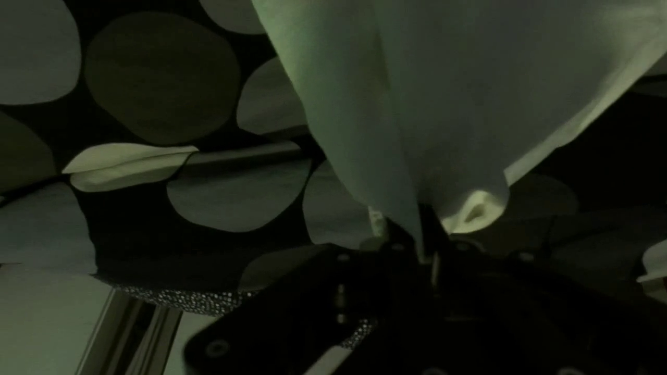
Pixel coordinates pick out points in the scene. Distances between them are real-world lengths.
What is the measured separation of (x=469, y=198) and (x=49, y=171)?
0.35m

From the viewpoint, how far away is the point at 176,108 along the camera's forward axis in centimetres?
30.4

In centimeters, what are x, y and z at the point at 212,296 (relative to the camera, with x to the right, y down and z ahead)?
(-11.8, 10.2, 36.3)

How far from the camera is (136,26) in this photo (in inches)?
10.03

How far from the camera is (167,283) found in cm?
35.0

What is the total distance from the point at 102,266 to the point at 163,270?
56 mm

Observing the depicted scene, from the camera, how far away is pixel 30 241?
335 millimetres

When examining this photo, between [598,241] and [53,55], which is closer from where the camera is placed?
[53,55]

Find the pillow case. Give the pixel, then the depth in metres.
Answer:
(442, 94), 0.164 metres

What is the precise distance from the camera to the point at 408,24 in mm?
157

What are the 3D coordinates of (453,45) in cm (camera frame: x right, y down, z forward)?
(5.1, -6.3, 16.7)

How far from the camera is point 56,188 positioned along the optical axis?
13.30 inches

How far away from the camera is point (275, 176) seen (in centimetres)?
32.1

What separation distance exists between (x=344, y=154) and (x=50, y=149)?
291mm

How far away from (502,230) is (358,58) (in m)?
0.23

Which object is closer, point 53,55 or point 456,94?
point 456,94

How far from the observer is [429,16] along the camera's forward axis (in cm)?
16.0

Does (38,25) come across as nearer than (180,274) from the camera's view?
Yes
